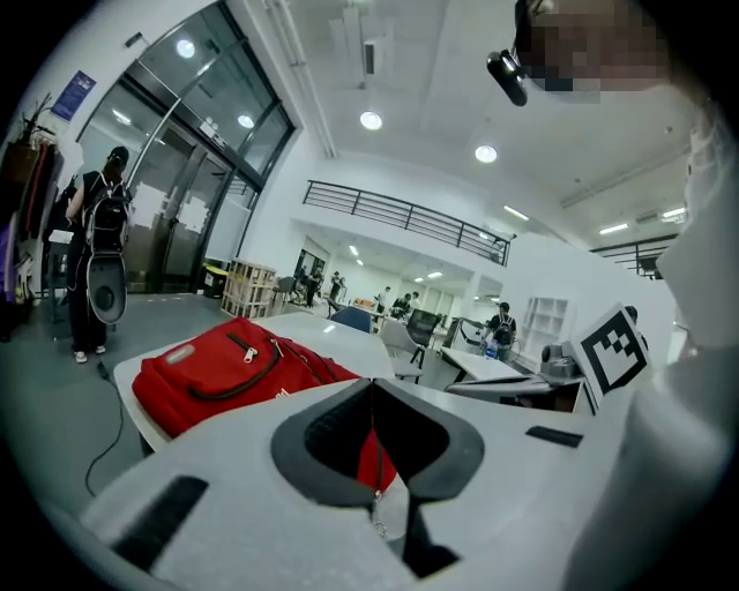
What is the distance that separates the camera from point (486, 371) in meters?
0.910

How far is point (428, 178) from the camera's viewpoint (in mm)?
4075

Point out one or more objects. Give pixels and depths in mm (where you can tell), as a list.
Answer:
- backpack (219, 371): 214 mm
- person (82, 277)

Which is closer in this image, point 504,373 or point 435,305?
point 504,373

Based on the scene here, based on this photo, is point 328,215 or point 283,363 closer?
point 283,363

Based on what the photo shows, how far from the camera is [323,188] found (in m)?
4.161

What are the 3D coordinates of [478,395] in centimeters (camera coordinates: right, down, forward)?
(10.2, 9.5, 13.4)

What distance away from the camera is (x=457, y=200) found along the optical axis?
4.057m

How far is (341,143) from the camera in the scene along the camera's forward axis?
12.595ft

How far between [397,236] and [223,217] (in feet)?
12.282

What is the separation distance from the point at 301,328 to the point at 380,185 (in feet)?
14.736

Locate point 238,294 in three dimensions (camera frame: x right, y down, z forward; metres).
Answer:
(-1.941, 0.015, 2.247)

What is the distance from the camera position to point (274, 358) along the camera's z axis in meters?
0.312

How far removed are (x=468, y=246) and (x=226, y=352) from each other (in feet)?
16.283

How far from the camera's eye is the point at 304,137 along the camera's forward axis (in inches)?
124.82

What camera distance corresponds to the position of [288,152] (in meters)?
3.028

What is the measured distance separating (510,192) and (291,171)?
5.469 meters

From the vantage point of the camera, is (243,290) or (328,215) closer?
(243,290)
